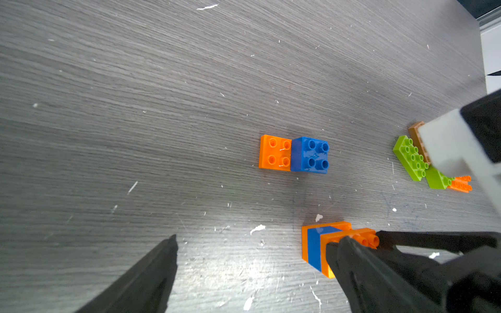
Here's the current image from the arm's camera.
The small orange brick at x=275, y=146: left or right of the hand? I'd say right.
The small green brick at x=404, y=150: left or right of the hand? I'd say right.
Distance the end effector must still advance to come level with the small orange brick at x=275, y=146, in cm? Estimated 9.8 centimetres.
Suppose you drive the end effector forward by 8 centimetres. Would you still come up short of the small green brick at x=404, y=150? Yes
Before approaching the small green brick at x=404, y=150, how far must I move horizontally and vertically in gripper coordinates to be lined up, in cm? Move the gripper 22.6 centimetres to the right and 2.8 centimetres down.
